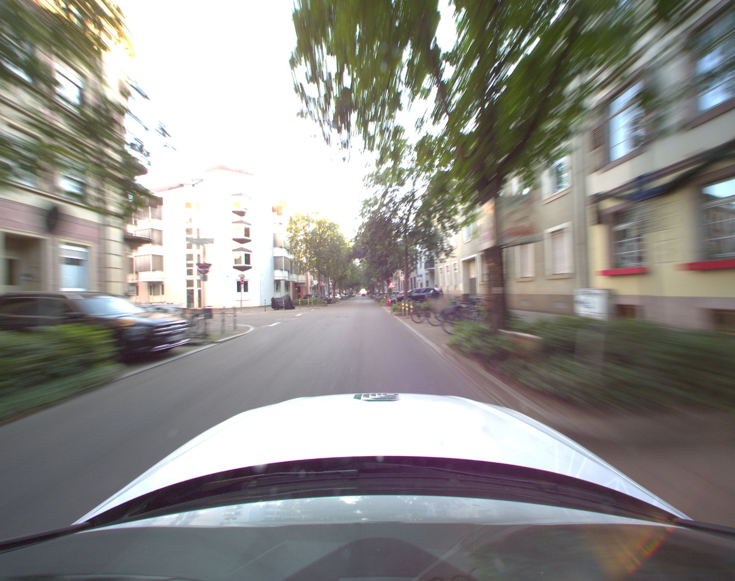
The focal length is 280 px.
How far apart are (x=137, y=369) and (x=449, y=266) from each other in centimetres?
2540

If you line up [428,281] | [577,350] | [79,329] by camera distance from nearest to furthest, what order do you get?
[577,350]
[79,329]
[428,281]

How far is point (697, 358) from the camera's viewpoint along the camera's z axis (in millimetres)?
3315

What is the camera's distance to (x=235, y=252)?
1116 inches

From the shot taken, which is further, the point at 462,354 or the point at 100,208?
the point at 100,208

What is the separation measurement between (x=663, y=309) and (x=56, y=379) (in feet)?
45.0

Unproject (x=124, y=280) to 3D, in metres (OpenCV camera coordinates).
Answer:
(-11.78, -0.37, 13.04)

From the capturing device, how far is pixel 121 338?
20.5 feet

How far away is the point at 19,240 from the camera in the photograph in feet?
31.5

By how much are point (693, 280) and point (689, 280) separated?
0.11m

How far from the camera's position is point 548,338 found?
4.44m

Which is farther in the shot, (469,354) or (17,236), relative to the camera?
(17,236)

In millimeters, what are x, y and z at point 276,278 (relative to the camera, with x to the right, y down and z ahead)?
(-12209, -1345, 34720)

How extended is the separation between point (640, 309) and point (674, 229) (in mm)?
2367

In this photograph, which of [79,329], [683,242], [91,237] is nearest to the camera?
[79,329]

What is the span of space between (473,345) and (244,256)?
28.2 meters

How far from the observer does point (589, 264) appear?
10.3 meters

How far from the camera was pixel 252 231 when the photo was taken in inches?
1165

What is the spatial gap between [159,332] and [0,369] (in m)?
2.80

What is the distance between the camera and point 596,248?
32.8ft

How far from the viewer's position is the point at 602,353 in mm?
3993

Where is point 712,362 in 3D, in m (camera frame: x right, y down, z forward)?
(3.98, 0.85, 3.22)

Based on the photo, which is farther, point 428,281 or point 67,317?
point 428,281
